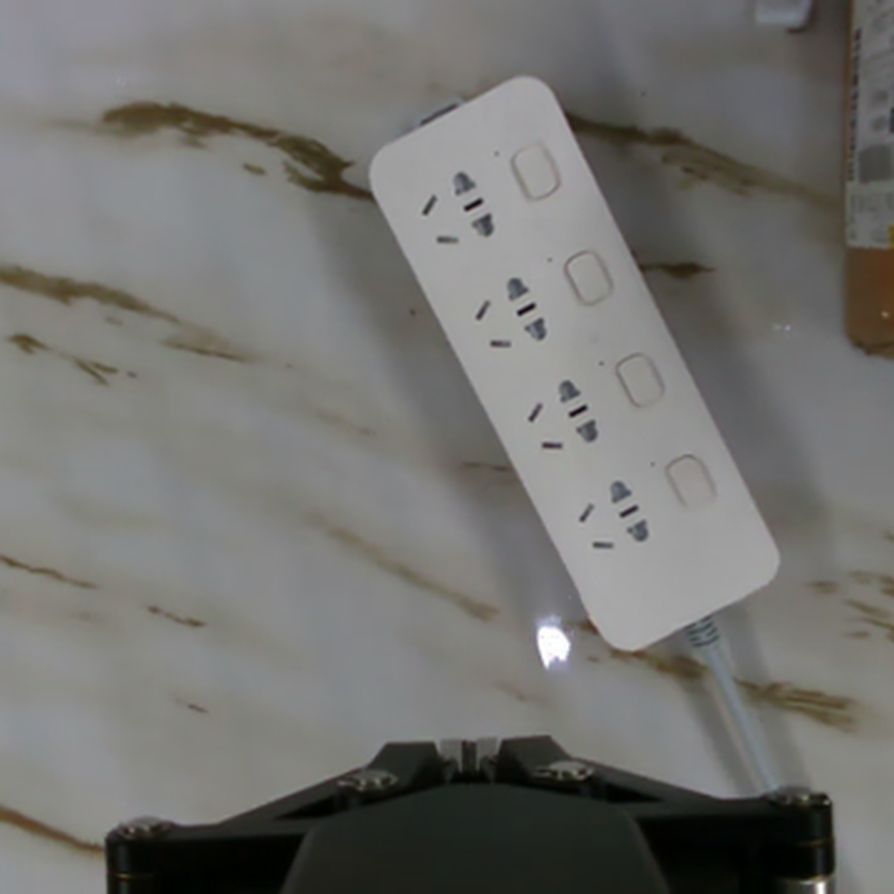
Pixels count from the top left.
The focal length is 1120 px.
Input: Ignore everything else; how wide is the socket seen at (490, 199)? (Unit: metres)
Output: 0.072 metres
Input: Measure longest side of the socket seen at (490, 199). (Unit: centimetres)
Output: 20.8 centimetres
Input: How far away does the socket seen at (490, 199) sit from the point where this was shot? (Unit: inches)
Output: 15.9 inches
